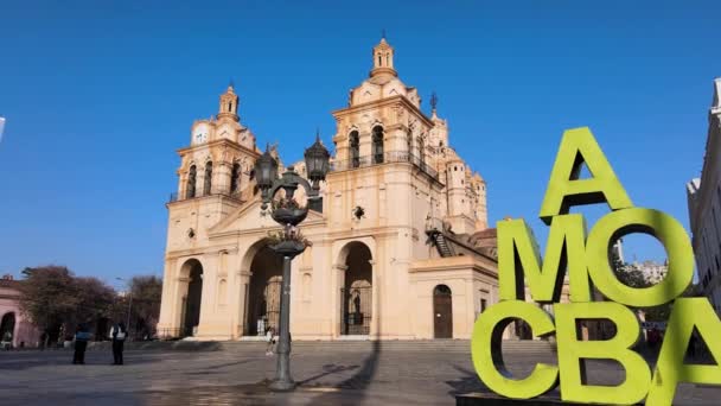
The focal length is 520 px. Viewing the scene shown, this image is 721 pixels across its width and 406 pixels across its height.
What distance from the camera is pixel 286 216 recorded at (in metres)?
11.2

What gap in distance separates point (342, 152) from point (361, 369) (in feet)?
68.0

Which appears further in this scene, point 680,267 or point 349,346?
point 349,346

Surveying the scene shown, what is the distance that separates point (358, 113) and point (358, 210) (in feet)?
22.5

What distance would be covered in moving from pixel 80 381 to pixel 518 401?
32.1ft

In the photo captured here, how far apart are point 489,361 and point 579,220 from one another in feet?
8.32

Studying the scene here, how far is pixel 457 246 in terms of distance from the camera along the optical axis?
3794 centimetres

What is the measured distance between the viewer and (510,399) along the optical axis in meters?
7.65

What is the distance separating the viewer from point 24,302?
4822 cm

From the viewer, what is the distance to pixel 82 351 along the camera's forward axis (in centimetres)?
1845

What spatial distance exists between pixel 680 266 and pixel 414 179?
86.6 ft

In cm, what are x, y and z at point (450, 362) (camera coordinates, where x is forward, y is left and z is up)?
(1928, -329, -586)

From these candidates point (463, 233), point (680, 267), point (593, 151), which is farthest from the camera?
point (463, 233)

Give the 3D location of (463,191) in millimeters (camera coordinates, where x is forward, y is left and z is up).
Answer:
(63500, -12417, 1364)

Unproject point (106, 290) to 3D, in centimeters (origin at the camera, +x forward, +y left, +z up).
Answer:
(5731, 2779, -952)

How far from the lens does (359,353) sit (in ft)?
84.8

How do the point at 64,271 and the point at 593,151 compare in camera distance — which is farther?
the point at 64,271

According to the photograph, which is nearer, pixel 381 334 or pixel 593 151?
pixel 593 151

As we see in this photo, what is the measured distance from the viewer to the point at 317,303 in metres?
32.8

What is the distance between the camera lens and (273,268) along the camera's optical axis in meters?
41.1

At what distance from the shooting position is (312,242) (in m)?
34.1

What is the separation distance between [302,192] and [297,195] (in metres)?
0.51

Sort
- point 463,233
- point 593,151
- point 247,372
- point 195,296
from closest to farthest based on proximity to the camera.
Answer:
point 593,151 < point 247,372 < point 195,296 < point 463,233
